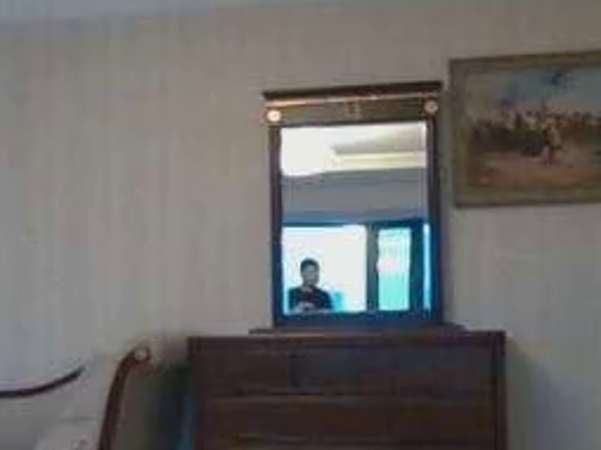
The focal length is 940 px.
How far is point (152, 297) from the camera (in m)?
3.930
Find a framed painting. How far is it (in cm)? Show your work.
Location: (547, 126)
Edge pixels: (550, 56), (556, 203)
Apparent span = sqrt((556 - 550)**2 + (203 - 56)**2) = 147 px
Actual span ~ 58.8 cm
Depth = focal length * actual span / apparent span = 940 * 58.8 / 147 = 376.0 cm
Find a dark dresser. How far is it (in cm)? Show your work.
Location: (396, 399)
Edge pixels: (194, 406), (503, 395)
Apparent span = sqrt((503 - 194)**2 + (406 - 395)**2) = 309 px
Actual span ~ 111.0 cm
Depth = focal length * actual span / apparent span = 940 * 111.0 / 309 = 337.7 cm
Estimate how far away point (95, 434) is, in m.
3.233
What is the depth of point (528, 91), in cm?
372.2
